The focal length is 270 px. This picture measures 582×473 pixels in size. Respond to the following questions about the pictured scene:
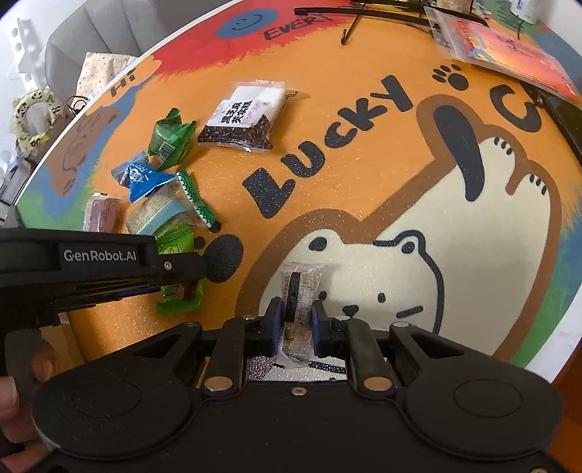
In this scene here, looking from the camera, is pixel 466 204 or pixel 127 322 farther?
pixel 127 322

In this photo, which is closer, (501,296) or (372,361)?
(372,361)

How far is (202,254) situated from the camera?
0.651 feet

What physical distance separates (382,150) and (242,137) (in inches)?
4.31

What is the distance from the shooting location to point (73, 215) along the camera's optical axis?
250mm

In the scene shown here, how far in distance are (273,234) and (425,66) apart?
23.4 centimetres

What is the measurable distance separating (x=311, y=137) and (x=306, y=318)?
14.8 cm

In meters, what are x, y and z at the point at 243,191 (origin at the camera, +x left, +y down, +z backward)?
(0.043, -0.039, -0.207)

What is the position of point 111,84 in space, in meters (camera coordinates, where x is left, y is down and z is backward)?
(0.330, -0.275, -0.335)

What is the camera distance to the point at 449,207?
174 mm

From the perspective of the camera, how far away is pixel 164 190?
0.669 ft

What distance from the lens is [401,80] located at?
0.215 m

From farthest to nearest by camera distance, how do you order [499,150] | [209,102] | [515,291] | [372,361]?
[209,102], [499,150], [515,291], [372,361]

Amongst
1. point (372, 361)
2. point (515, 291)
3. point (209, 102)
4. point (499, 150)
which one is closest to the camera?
point (372, 361)

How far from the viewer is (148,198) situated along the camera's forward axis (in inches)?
8.02

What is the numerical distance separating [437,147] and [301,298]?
16.2cm

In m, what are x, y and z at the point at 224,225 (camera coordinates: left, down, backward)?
(0.057, -0.012, -0.202)

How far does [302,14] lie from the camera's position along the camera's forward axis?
0.889ft

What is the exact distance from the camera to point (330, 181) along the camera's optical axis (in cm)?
19.7

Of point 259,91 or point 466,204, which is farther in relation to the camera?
point 259,91

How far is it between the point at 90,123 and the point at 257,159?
0.334 metres

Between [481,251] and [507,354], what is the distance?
7.9 cm

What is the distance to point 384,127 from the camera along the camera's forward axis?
202 mm
